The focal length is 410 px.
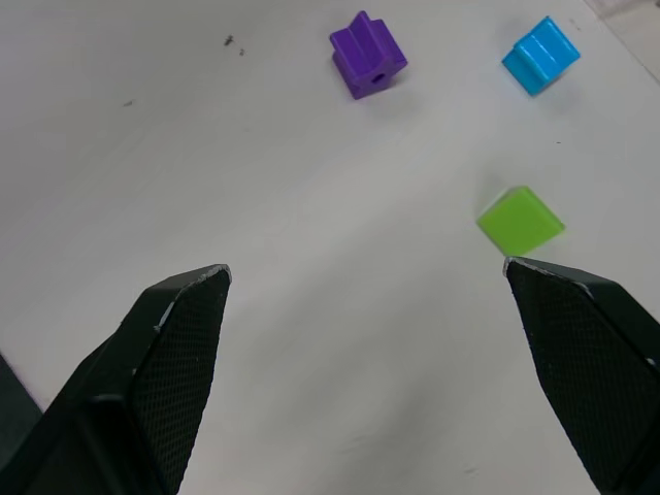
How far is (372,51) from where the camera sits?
7.88 inches

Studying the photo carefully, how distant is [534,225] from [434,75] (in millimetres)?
105

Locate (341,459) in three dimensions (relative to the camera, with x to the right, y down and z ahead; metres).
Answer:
(0.004, 0.089, 0.167)

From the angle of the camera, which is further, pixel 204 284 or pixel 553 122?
pixel 553 122

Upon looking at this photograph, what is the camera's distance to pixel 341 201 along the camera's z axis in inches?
7.99

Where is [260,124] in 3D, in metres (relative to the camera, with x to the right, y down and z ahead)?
(-0.036, -0.061, 0.205)

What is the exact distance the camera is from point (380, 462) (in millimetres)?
170

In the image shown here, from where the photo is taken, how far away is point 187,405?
0.073 m

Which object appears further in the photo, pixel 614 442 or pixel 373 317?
pixel 373 317

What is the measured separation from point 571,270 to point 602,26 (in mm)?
293

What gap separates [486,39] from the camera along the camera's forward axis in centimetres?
25.4

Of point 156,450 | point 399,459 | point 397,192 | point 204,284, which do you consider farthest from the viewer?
point 397,192

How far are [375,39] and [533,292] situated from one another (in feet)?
0.515

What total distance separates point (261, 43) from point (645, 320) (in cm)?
21.4

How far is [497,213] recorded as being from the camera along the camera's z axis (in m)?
0.204

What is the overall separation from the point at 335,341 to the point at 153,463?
0.416ft

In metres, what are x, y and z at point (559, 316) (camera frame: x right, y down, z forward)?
(0.045, 0.014, 0.079)

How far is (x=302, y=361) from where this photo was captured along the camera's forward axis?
176 millimetres

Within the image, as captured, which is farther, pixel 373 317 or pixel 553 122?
pixel 553 122

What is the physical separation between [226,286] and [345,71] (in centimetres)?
14.8

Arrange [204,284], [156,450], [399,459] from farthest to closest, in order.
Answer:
1. [399,459]
2. [204,284]
3. [156,450]

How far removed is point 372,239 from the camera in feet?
0.659

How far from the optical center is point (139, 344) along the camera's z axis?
0.061m
